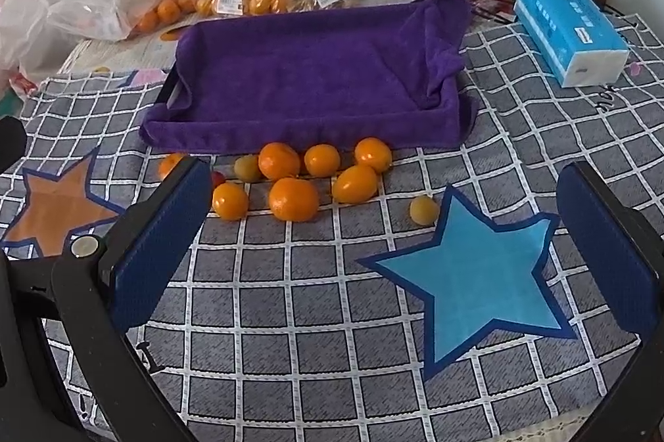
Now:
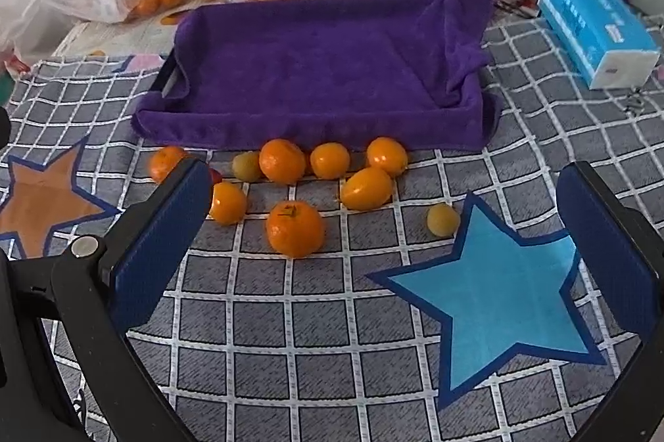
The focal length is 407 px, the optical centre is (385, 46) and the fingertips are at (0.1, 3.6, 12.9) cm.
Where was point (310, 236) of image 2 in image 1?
[306, 227]
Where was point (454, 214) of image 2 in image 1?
[434, 205]
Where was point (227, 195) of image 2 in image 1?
[230, 194]
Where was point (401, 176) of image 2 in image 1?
[386, 173]
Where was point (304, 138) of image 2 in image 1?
[298, 141]
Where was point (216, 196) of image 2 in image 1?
[220, 195]
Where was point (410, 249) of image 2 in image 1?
[395, 237]
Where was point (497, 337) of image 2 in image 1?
[476, 314]
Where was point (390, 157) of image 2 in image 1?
[376, 156]
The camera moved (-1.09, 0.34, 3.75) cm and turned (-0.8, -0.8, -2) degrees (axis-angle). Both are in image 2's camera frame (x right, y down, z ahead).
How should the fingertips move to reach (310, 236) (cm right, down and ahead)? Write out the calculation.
Same point in image 1: (306, 227)
Lens distortion: large, but it mostly cancels out here
Without the rotation = (306, 227) rotated by (0.8, 0.8, 2) degrees = (306, 217)
Disparity in y = 217 − 236 = -19 px
Pixels from centre = 217 − 46 = 171 px
Depth = (focal length × move down − pixels from centre × move ahead) / disparity = (407 × 0.34 − 171 × 3.75) / (-19) = (138.38 − 641.25) / (-19) = -502.87 / (-19) = 26.5 cm
Right of the camera ≈ -5.3 cm
Down from the camera ≈ 13.6 cm
From the fingertips = (right, down, depth) − fingertips = (-5.3, 13.6, 26.5) − (0.1, 3.6, 12.9) = (-5.4, 10.0, 13.6) cm
Would closing now pinch that exact spot? no
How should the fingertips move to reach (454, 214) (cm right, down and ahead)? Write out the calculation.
Same point in image 1: (434, 205)
Lens distortion: too large to triangulate
Estimated depth ≈ 28.2 cm
Right of the camera ≈ 5.2 cm
Down from the camera ≈ 12.6 cm
From the fingertips = (right, down, depth) − fingertips = (5.2, 12.6, 28.2) − (0.1, 3.6, 12.9) = (5.1, 9.0, 15.3) cm
Would closing now pinch that exact spot? no
